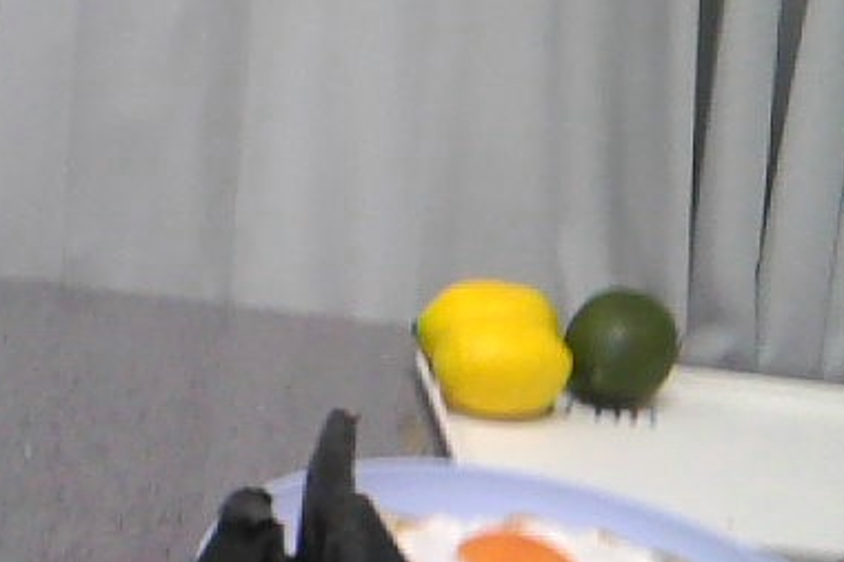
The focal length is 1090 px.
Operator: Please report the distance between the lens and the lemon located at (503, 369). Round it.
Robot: ~59 centimeters.
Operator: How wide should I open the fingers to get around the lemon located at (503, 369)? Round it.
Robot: ~5 centimeters.
